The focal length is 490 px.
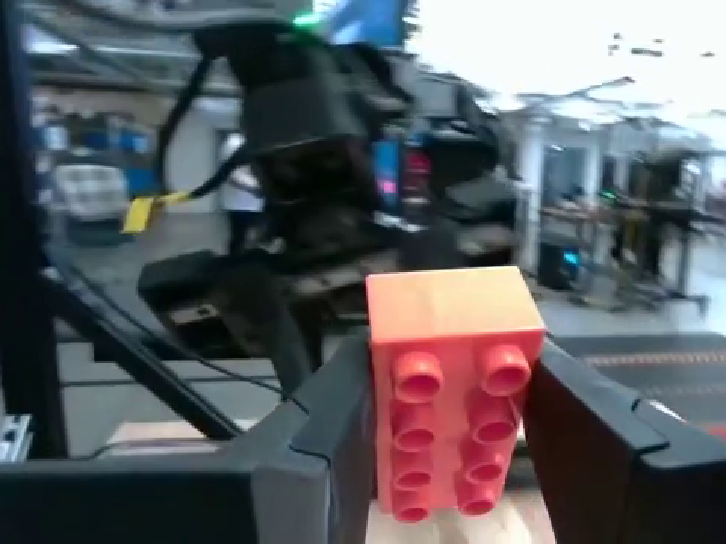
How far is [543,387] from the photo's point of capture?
87mm

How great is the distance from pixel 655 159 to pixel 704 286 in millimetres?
1408

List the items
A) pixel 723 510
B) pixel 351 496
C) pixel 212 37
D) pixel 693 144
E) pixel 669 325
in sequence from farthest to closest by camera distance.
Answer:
pixel 693 144 → pixel 669 325 → pixel 212 37 → pixel 351 496 → pixel 723 510

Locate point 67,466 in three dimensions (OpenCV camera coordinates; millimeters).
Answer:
(-21, 14, 37)

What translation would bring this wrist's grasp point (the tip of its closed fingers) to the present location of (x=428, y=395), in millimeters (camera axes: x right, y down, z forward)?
(-7, 4, -15)

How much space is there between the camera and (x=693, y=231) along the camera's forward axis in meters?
4.454

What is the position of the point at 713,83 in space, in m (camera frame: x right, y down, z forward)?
(3.142, -1.695, 4.141)

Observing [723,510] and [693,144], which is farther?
[693,144]

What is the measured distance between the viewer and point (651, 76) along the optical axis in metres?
4.280

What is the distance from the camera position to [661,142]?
4389 mm

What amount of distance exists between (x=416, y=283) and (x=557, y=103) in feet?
16.792

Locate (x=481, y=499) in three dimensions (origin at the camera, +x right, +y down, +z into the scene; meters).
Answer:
(0.028, 0.053, 0.113)

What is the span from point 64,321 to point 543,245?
4916 millimetres

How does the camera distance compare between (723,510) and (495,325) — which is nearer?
(723,510)

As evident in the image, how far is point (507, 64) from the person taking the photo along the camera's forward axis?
4.536 m

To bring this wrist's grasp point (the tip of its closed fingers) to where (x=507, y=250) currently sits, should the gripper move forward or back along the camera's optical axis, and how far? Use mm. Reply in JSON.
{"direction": "forward", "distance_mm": 133}

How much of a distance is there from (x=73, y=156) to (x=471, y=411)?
509.6cm

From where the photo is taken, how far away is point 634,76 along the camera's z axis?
14.162 ft

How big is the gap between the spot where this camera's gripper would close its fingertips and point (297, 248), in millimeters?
143

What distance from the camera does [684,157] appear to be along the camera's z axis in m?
4.155

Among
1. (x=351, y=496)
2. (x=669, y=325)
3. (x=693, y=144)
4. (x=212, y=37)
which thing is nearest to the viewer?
(x=351, y=496)

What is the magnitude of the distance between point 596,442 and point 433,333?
3.3 cm

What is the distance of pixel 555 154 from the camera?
471.8 cm

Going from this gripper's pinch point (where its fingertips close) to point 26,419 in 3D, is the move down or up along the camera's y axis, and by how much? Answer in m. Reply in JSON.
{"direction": "down", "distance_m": 0.111}

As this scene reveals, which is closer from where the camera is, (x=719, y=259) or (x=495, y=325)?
(x=495, y=325)

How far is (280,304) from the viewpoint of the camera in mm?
226

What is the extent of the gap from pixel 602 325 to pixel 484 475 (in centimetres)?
428.0
